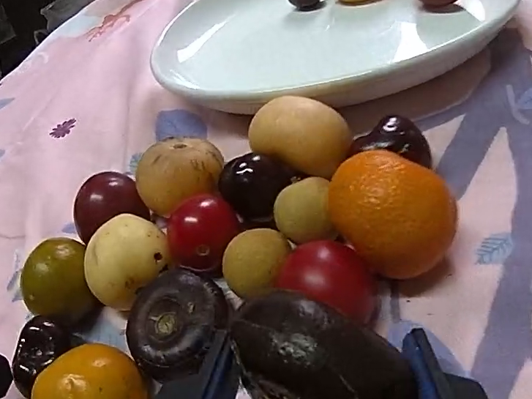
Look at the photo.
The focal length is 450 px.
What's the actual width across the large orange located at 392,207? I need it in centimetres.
4.5

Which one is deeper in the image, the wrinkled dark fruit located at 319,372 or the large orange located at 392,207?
large orange

